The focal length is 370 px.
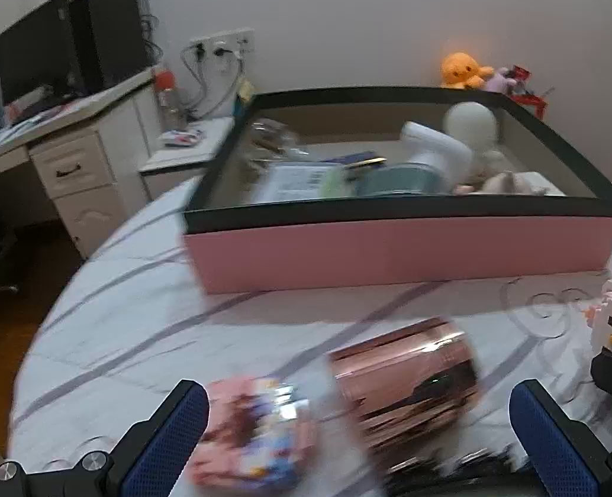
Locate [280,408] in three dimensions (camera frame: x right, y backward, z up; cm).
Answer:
(-1.1, -13.3, -6.2)

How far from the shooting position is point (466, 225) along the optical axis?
18.1 cm

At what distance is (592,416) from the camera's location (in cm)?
11.9

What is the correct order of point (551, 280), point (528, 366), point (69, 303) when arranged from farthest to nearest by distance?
point (69, 303)
point (551, 280)
point (528, 366)

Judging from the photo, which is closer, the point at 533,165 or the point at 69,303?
the point at 69,303

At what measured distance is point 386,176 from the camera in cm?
20.3

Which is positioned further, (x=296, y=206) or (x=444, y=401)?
(x=296, y=206)

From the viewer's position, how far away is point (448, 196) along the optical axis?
0.571ft

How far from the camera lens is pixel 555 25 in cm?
97.9

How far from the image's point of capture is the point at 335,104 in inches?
14.26

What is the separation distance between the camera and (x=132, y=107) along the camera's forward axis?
3.444 feet

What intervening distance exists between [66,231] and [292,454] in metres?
2.138

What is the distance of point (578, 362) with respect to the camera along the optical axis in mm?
143

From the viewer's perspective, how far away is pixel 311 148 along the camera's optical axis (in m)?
0.363

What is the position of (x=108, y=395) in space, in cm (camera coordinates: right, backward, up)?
(-10.9, -16.4, -7.5)

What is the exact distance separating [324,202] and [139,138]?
3.772 ft

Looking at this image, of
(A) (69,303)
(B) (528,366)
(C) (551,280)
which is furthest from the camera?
(A) (69,303)

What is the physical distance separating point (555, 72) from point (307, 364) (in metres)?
1.570

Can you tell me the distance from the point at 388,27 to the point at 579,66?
826 millimetres

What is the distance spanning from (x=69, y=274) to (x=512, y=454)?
1785 millimetres

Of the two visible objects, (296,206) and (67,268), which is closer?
(296,206)

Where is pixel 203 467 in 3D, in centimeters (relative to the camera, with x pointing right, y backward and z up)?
(-4.2, -11.8, -8.2)

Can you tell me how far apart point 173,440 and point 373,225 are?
0.139 meters
